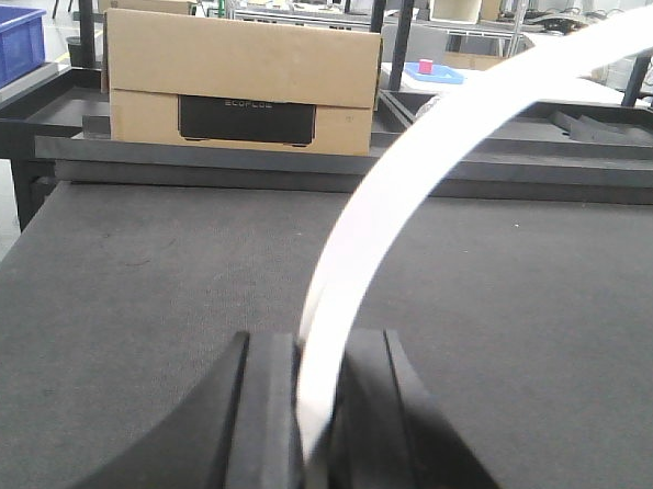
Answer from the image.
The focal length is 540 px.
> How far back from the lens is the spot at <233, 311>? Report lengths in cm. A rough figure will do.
67cm.
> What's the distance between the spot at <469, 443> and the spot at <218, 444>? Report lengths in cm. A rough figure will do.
51cm.
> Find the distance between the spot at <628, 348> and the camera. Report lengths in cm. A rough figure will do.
70cm.
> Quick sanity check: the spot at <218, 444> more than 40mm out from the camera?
Yep.
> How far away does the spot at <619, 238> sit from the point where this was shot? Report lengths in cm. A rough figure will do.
99cm.
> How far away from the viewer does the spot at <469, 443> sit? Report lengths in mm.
535mm.
